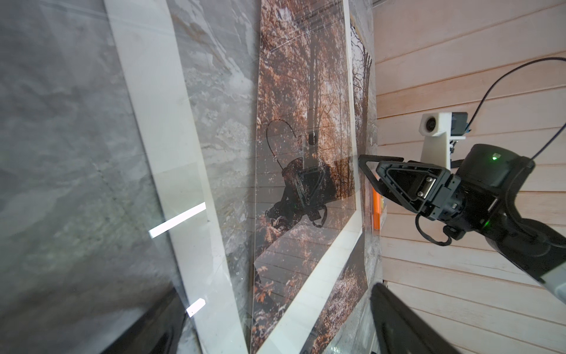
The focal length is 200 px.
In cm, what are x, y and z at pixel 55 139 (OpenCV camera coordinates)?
(-7.2, -1.3, 6.5)

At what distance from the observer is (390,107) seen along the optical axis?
512mm

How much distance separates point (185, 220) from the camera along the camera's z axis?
0.099 m

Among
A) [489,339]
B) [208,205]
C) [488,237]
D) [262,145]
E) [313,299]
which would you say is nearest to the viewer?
[208,205]

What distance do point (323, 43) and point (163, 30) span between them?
17.7 centimetres

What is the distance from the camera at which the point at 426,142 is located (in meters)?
0.309

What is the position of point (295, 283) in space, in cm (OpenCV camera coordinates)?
(1.7, 8.4, 17.6)

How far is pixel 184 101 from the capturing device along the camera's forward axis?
98 mm

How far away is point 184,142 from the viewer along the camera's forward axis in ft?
0.324

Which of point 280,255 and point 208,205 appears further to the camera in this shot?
point 280,255

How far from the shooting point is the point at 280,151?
0.155 metres

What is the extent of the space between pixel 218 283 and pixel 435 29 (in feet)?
2.010

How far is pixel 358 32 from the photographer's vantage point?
0.327 m

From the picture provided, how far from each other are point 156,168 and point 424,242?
664 millimetres

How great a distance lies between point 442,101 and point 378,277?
42.6 centimetres

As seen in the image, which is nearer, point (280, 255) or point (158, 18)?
point (158, 18)

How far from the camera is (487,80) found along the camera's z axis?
408 mm

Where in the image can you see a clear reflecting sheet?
(306,153)
